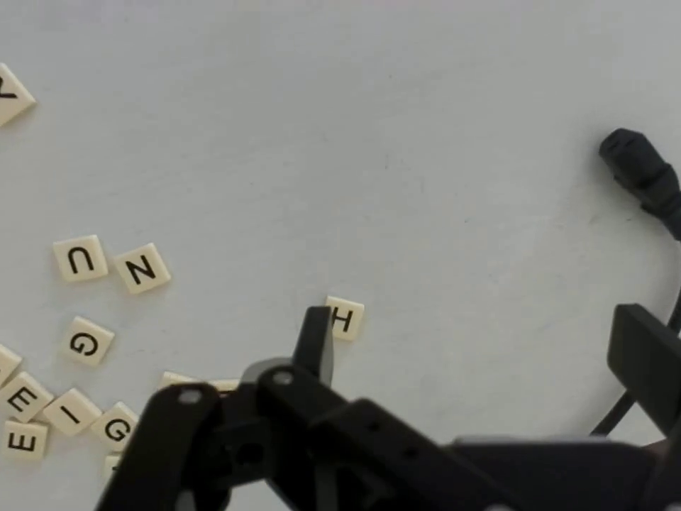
From this vantage point, how far off is the white table near x=459, y=177 in millimetres? Reply in plain English. Answer: Approximately 239 mm.
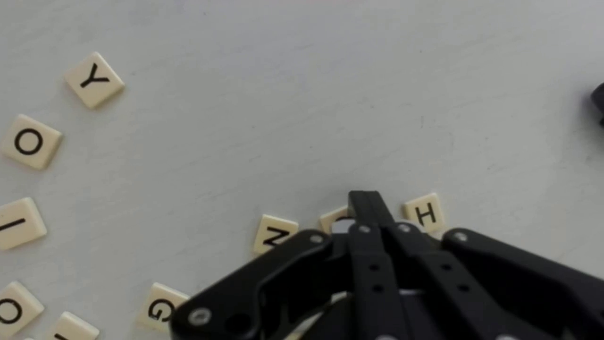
From this vantage point, how far off is point x=79, y=184 in millimetres? Reply in plain English. Answer: Approximately 158 mm.
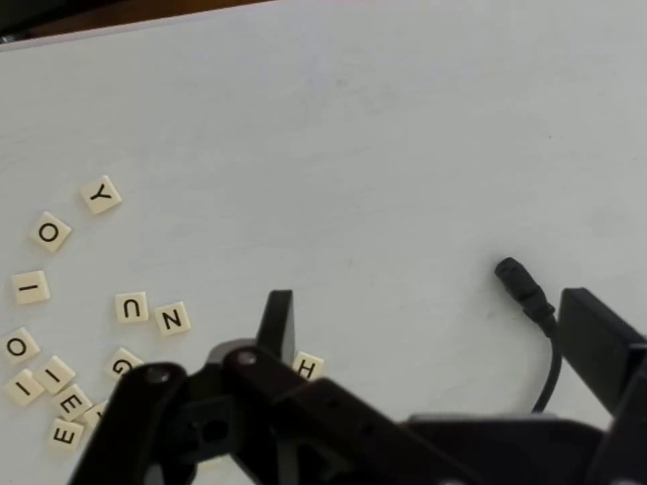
From this vantage point, how far off is the plug near x=524, y=290 in millimetres? Reply in plain English. Answer: Approximately 313 mm.
